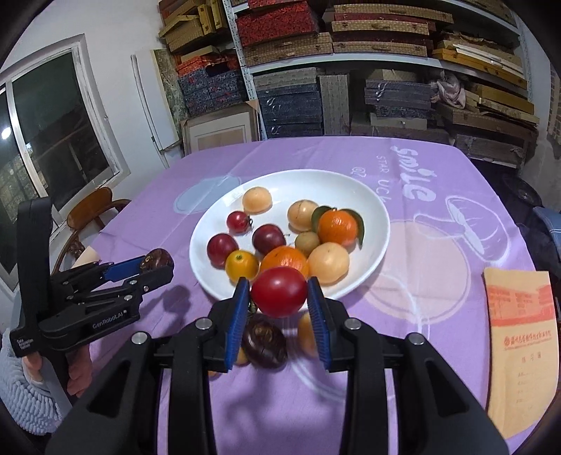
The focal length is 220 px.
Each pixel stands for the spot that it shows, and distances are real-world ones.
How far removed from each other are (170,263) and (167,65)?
1.763 m

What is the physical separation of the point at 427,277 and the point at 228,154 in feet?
2.042

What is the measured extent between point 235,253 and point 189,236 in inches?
6.51

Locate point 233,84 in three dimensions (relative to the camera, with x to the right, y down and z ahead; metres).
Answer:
(-0.297, -1.000, 1.207)

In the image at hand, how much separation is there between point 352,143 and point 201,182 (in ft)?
1.348

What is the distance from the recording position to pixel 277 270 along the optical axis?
0.116 meters

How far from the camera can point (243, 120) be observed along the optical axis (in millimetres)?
1227

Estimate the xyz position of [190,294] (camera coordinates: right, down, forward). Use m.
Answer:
(-0.111, 0.083, 0.253)

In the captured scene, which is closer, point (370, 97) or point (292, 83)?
point (370, 97)

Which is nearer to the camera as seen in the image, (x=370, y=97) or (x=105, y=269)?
(x=105, y=269)

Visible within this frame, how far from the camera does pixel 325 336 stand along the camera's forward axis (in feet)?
0.239

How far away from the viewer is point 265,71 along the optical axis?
107.6 centimetres

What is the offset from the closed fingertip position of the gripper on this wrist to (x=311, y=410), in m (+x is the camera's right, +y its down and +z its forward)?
(0.028, 0.115, 0.003)

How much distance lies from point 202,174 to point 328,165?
0.339m

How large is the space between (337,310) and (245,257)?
149mm

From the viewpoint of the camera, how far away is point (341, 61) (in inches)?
38.50

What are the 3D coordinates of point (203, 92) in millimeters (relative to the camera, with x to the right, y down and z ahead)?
(-556, -1034, 1309)

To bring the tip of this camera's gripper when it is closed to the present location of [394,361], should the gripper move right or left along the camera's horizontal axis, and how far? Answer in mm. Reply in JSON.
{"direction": "right", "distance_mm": 41}

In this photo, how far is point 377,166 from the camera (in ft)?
1.328

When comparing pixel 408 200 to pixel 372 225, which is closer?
pixel 372 225

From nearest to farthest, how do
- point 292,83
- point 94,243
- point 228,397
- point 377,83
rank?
point 228,397 → point 94,243 → point 377,83 → point 292,83

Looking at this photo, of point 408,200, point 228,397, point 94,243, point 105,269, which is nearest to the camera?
point 228,397

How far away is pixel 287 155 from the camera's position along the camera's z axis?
1.713 ft

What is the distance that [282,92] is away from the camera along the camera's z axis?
3.720 feet

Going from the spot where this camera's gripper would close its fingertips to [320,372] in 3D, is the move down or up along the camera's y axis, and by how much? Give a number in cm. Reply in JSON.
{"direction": "down", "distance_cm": 9.0}

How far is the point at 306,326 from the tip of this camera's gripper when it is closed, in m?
0.054

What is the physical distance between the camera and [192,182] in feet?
1.744
